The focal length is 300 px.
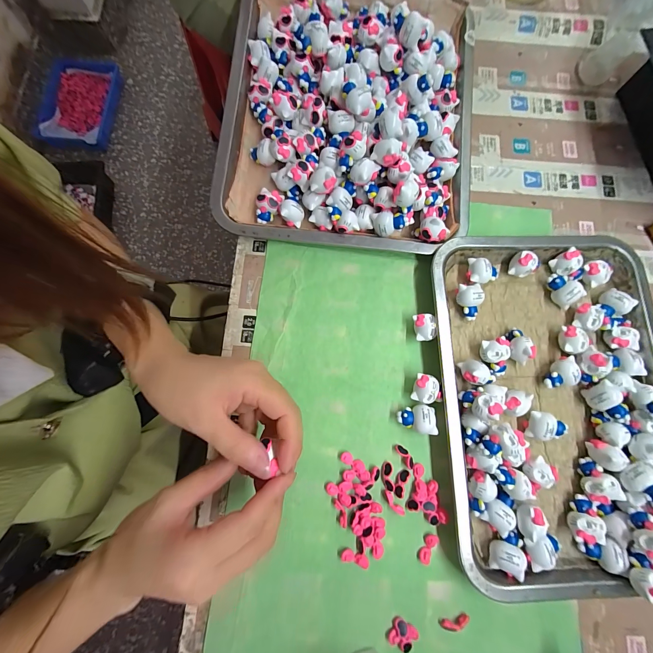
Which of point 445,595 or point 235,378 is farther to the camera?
point 445,595

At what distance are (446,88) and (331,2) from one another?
0.491 feet

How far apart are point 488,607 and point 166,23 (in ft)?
7.434

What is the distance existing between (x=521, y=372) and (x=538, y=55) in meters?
0.389

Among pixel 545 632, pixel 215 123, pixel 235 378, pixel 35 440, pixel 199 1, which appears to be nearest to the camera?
pixel 235 378

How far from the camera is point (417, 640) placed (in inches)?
9.47

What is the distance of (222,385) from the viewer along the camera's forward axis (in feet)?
0.618

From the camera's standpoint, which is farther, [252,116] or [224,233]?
[224,233]

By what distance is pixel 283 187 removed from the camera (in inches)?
12.23

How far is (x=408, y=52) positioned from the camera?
0.313 m

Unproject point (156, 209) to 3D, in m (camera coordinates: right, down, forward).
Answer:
(-0.674, -0.464, 1.181)

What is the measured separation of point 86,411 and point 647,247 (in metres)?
0.582

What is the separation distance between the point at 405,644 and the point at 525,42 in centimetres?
63.6

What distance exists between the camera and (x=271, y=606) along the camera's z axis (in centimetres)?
24.5

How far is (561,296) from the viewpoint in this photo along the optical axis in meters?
0.290

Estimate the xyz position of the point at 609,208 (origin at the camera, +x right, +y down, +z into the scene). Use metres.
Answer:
(0.312, -0.130, 0.328)

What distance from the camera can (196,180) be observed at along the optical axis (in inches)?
47.27

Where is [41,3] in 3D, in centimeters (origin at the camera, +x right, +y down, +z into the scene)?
(-116.3, -131.9, 121.4)

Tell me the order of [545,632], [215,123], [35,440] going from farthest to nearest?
[215,123], [545,632], [35,440]

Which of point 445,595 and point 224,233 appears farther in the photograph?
point 224,233

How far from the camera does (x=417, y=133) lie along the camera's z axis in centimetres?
29.7

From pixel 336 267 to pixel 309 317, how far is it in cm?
6.0

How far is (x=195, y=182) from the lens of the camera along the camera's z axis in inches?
47.20
